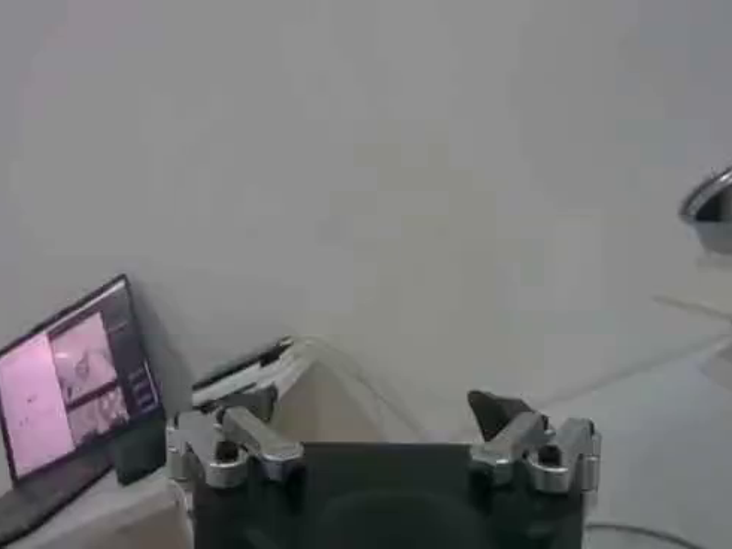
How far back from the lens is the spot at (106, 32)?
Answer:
30.6 in.
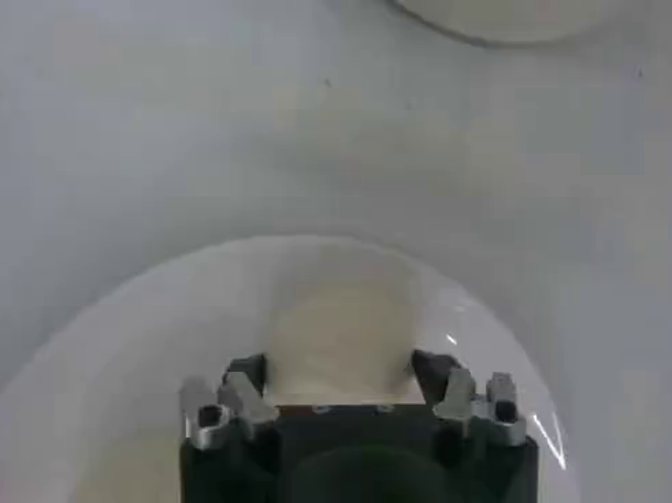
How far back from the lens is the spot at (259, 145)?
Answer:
9.9 in.
